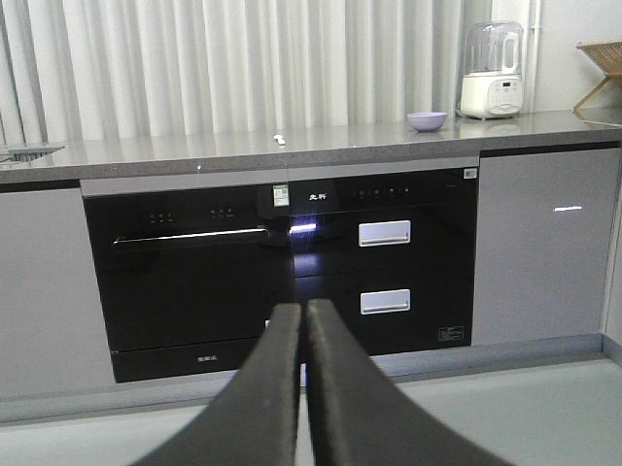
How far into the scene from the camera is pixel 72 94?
1917mm

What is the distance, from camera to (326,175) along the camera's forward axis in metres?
1.417

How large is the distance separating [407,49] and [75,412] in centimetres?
177.8

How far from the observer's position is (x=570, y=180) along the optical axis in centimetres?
150.0

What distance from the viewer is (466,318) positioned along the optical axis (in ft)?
5.275

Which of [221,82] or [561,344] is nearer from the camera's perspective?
[561,344]

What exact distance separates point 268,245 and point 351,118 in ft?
2.672

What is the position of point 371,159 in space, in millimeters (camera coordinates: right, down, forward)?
(210, -155, 1417)

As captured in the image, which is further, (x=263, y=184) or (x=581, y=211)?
(x=581, y=211)

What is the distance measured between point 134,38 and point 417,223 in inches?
50.61

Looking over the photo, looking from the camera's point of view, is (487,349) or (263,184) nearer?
(263,184)

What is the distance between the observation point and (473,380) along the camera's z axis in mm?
1624

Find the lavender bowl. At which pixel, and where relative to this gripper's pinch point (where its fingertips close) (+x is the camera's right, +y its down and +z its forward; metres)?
(426, 120), offset (0.410, -0.329, 1.456)

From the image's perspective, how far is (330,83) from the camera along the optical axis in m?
1.974

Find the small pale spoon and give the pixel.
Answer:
[280,141]

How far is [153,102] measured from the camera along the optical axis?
6.321 feet

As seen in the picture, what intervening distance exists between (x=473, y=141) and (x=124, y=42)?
1365mm

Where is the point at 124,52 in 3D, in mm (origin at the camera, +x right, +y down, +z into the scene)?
(-687, -627, 1903)

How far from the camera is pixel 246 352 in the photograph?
1.555 m

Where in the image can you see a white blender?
(492,70)
